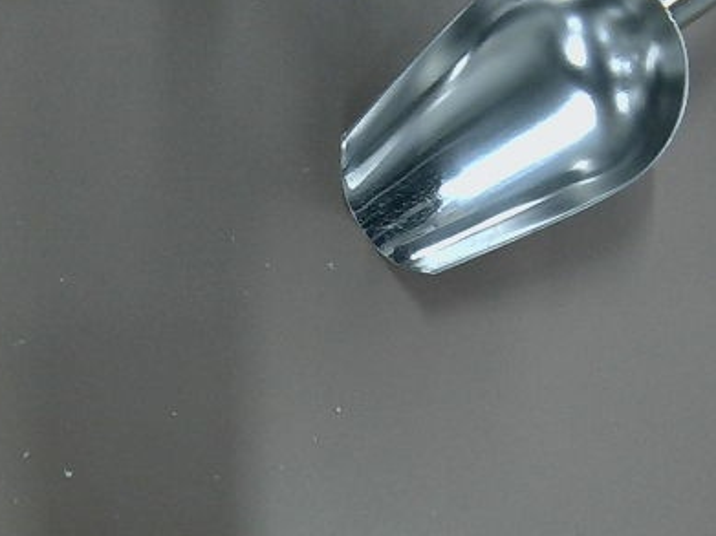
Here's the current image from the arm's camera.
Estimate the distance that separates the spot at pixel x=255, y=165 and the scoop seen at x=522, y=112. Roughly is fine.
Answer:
Roughly 0.12 meters.
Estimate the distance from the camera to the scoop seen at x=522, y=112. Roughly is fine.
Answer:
Roughly 0.35 meters.
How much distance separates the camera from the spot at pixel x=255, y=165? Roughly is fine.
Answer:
0.37 meters, roughly.
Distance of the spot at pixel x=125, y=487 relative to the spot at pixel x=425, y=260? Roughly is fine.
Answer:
Best guess: 0.16 meters.
